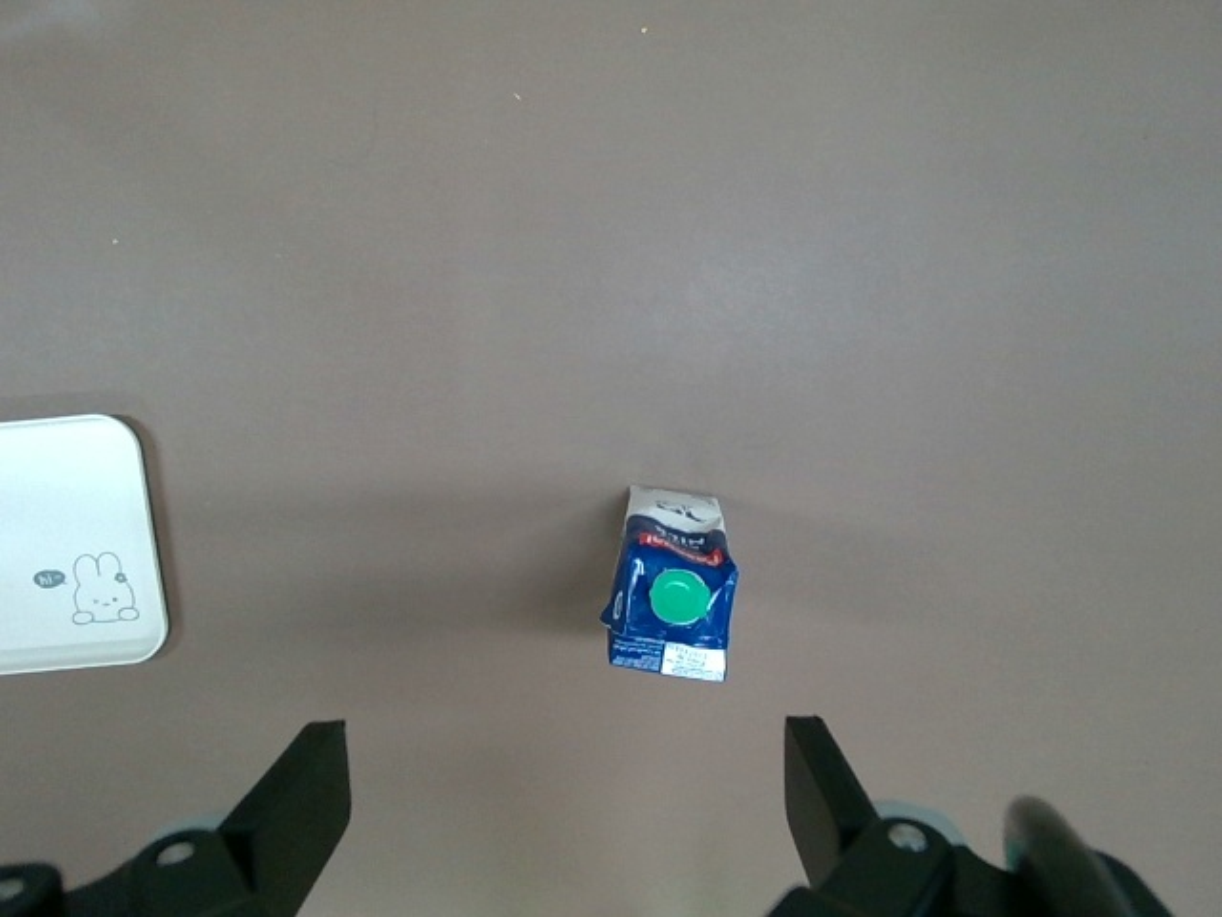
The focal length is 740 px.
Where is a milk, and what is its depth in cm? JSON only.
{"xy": [669, 612], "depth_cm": 43.5}
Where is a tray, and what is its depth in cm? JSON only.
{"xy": [67, 545], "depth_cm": 63.8}
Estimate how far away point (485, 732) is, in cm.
66.5
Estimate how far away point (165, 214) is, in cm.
61.4
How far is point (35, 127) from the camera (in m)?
0.607
